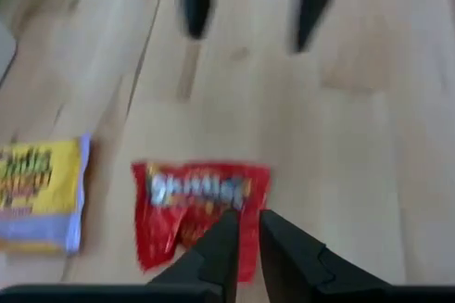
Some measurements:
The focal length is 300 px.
Counting only the direction the gripper points, the Sour Patch packet at (21, 216) is ahead of the jaw tips by 0.057 m.
The lateral offset of the Sour Patch packet at (21, 216) from the gripper fingertips is 0.127 m left.
